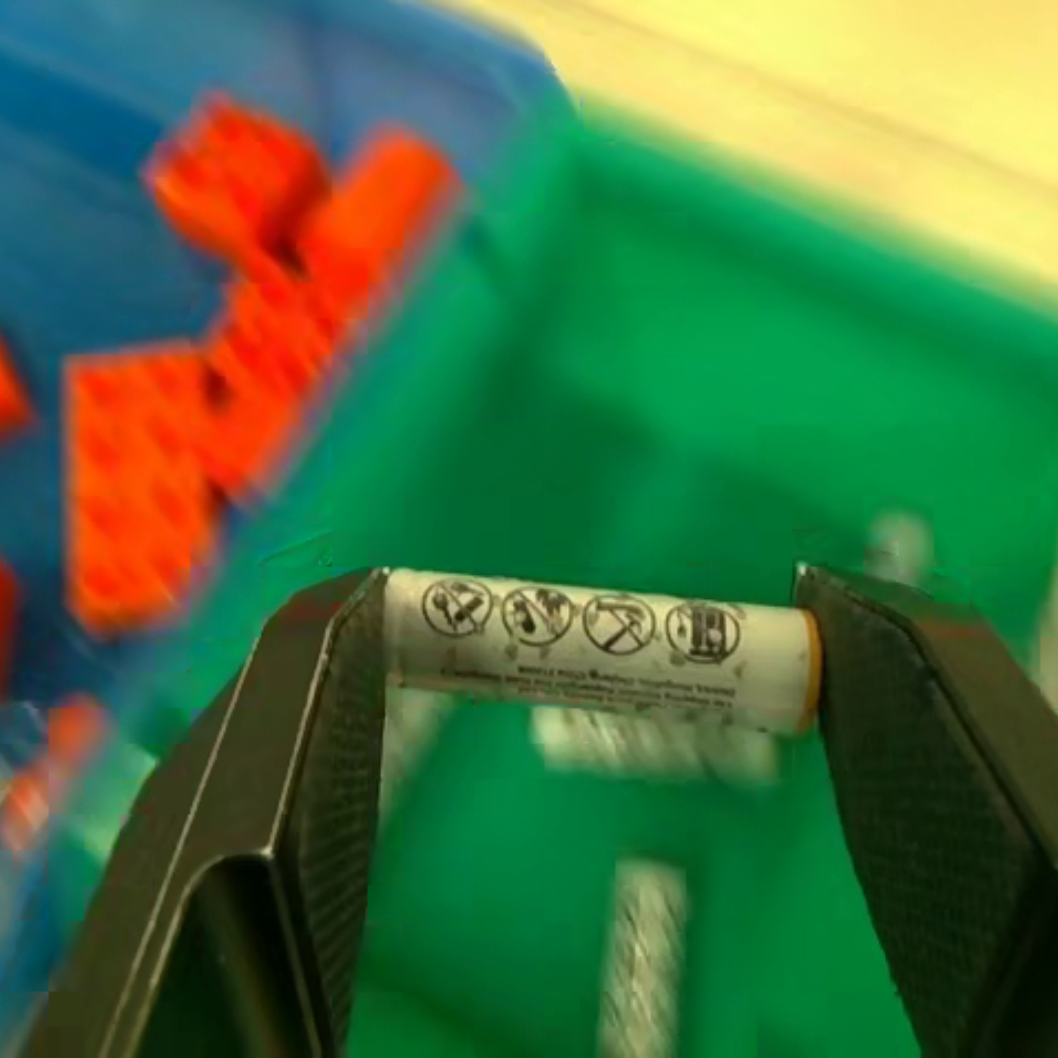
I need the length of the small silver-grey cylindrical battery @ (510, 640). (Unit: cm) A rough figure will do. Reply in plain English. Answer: around 5cm
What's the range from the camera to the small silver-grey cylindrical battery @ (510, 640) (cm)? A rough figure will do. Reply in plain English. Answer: 10cm, roughly.
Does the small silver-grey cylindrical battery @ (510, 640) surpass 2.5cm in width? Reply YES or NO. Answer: NO
